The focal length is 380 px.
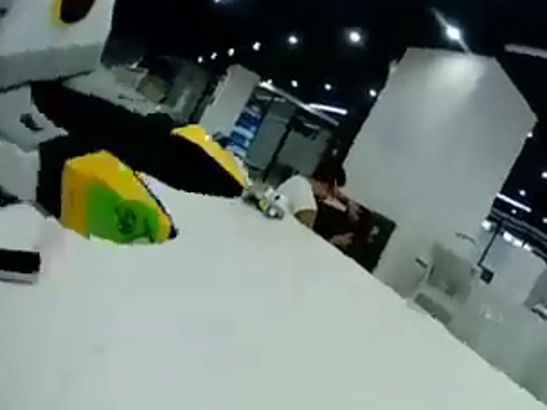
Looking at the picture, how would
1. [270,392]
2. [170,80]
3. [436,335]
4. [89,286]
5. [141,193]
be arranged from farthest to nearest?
[170,80], [436,335], [89,286], [270,392], [141,193]

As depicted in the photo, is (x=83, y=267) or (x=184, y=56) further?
(x=184, y=56)

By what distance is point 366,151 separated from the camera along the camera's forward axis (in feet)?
11.013

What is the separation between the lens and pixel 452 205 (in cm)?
299.8

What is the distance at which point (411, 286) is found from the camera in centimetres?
263.6

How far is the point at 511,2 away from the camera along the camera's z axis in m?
2.239

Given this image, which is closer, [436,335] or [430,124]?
[436,335]

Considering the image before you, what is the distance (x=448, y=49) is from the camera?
308.7cm

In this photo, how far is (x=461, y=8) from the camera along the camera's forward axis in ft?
8.839

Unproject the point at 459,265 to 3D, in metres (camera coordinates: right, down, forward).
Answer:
(1.264, 0.383, 2.344)

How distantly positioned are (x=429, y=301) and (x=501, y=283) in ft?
1.821

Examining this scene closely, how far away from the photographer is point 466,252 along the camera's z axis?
2353 mm

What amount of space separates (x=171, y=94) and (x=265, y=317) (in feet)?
20.337

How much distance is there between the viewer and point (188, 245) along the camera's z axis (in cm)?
79.9

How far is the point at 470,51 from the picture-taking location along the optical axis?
116.72 inches

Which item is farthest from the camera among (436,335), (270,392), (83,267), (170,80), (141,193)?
(170,80)

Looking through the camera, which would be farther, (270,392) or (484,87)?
(484,87)

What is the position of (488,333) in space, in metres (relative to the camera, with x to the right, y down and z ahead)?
(0.623, 0.361, 0.928)

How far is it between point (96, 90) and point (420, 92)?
3384 millimetres

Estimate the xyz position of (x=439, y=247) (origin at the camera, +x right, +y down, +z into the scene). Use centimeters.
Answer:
(117.2, 27.6, 249.6)

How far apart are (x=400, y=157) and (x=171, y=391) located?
9.961 ft

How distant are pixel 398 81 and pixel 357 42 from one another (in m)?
1.173

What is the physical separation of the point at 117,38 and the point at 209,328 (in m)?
6.392
